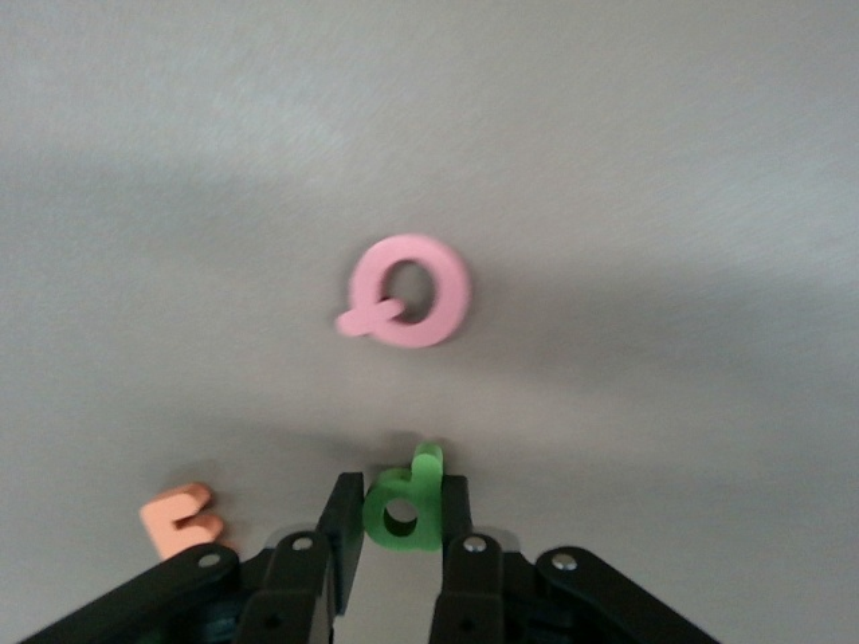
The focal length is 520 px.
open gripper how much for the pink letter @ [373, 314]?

around 3.4 cm

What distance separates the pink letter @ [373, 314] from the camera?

around 14.9 cm

